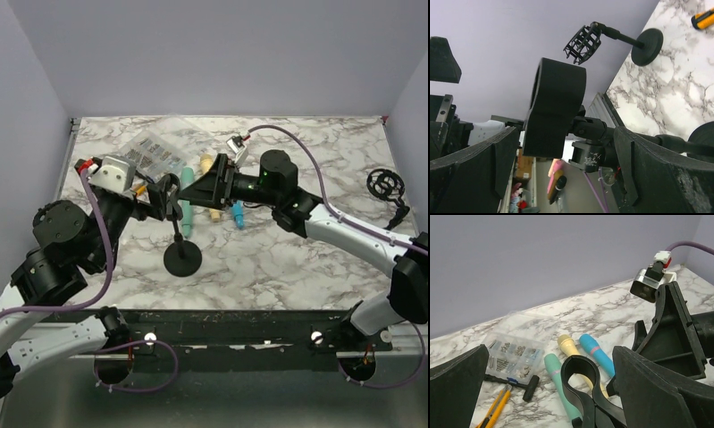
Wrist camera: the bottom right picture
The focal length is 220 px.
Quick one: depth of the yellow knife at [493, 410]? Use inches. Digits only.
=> 20.9
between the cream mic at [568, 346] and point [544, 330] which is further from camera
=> point [544, 330]
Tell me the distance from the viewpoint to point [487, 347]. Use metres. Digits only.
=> 0.690
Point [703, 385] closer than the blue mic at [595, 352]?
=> Yes.
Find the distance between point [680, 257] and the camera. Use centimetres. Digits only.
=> 97.5
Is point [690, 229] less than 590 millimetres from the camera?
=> No.
